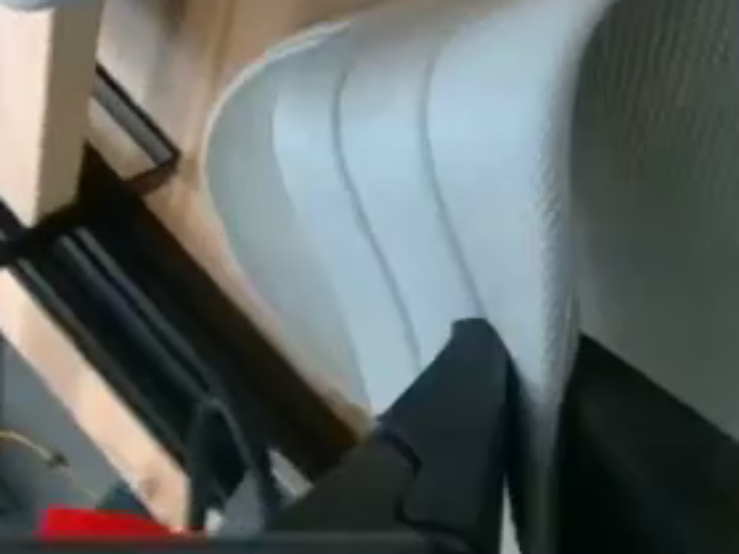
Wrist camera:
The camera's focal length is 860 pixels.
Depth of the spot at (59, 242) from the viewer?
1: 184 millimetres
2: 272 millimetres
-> 2
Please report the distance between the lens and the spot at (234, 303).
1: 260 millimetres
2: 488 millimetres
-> 1
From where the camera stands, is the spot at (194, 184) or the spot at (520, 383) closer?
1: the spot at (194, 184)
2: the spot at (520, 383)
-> 2
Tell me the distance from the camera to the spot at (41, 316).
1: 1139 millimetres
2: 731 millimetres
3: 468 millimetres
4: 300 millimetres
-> 4
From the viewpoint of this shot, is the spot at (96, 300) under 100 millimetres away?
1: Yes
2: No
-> 2
